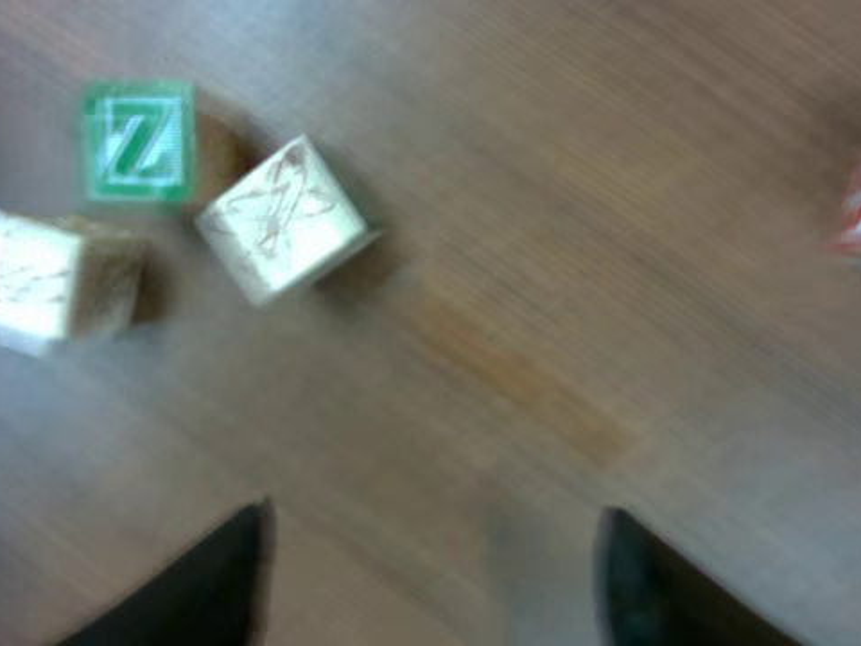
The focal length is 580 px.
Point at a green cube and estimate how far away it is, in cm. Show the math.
Location: (139, 119)
Edge pixels: (139, 81), (139, 200)
Span in the image = 200 - 81 = 119 px
Actual span ≈ 3.0 cm
Distance from the camera = focal length · actual span / span in the image = 580 · 3.0 / 119 = 14.6 cm
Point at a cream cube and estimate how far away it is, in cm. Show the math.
Location: (282, 225)
Edge pixels: (248, 176), (318, 275)
Span in the image = √((318 - 248)² + (275 - 176)²) = 121 px
Actual span ≈ 3.1 cm
Distance from the camera = focal length · actual span / span in the image = 580 · 3.1 / 121 = 14.9 cm
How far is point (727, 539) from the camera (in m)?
0.18
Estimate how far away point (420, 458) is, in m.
0.19
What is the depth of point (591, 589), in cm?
18.8
